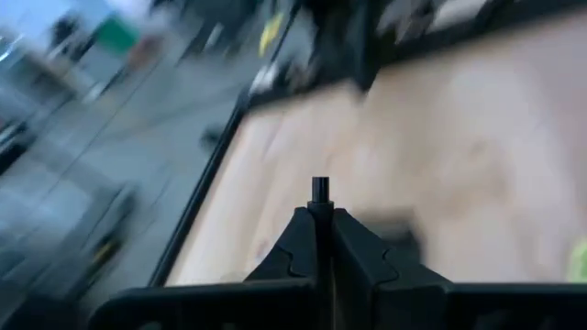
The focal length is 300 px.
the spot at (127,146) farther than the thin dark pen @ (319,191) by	3605 millimetres
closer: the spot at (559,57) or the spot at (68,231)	the spot at (559,57)
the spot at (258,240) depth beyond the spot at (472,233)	145 millimetres
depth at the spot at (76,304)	1567 millimetres
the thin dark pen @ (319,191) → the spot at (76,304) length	2009 millimetres
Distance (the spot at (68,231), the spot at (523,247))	3385 millimetres
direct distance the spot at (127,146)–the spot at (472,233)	4123 millimetres
